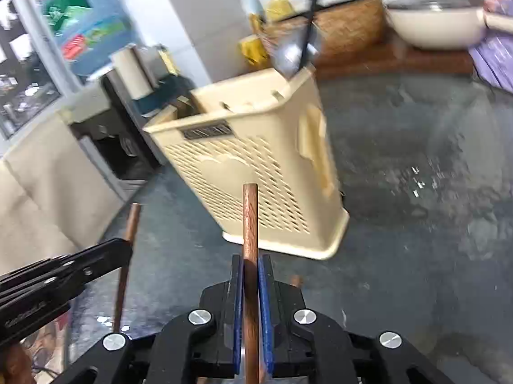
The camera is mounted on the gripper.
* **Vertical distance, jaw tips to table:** 4.4 in
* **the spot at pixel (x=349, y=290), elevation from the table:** 0.0 in
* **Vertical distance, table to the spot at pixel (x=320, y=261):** 0.0 in
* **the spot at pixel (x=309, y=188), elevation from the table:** 3.3 in
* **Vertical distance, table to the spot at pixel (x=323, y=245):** 0.7 in
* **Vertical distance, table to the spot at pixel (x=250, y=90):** 5.7 in
